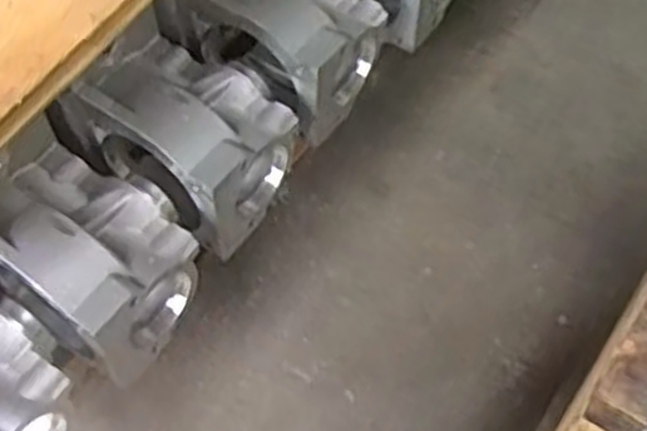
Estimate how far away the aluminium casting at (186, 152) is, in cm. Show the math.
Edges: (89, 67), (275, 200)
Actual size ≈ 22.2 cm
Size in pixels = √((275 - 89)² + (200 - 67)²) = 229 px
Focal length ≈ 920 px
Depth = focal length × actual size / size in pixels = 920 × 22.2 / 229 = 89.2 cm
